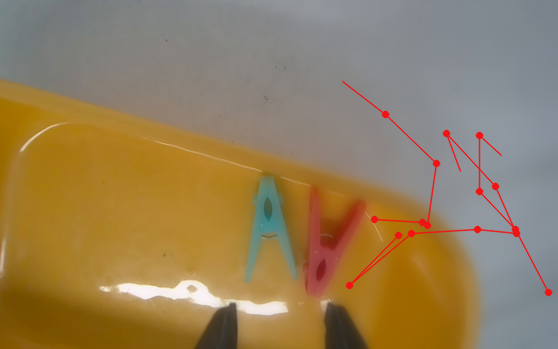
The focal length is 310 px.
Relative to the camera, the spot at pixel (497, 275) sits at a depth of 18.6 cm.
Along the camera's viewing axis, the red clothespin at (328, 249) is 17.0 cm out.
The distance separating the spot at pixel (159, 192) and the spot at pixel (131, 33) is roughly 8.1 cm.
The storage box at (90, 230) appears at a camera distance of 17.8 cm.
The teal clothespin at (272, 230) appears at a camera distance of 17.3 cm.
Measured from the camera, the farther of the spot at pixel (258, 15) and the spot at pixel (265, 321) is the spot at pixel (265, 321).
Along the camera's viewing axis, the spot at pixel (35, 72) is 16.6 cm out.
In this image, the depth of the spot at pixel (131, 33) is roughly 16.2 cm.
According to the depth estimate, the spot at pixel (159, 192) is 17.4 cm from the camera.
